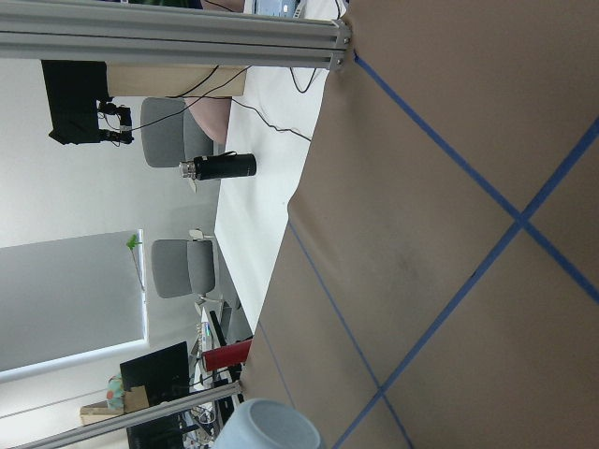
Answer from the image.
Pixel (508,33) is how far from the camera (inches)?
Estimated at 16.4 inches.
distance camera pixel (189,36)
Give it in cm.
54.2 centimetres, roughly.
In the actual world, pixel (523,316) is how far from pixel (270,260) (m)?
Close to 0.967 metres.
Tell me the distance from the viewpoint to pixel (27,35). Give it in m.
Roughly 0.472 metres.
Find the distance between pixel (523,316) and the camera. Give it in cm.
44.6 centimetres.
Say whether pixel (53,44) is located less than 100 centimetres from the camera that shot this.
Yes.
